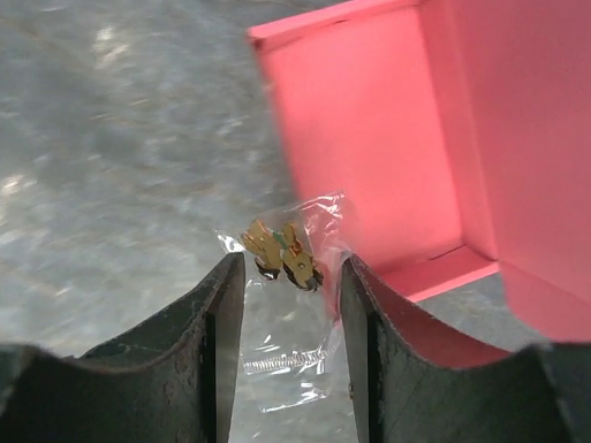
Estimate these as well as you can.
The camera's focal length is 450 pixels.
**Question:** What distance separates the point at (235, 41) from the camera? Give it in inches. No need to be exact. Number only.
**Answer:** 7

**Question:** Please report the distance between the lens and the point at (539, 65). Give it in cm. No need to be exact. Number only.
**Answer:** 14

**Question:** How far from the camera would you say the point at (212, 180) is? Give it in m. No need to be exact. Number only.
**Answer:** 0.20

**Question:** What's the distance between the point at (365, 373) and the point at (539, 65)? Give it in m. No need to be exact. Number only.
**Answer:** 0.11

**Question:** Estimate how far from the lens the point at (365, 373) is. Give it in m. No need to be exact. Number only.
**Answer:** 0.10

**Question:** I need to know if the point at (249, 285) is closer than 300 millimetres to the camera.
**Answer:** Yes.

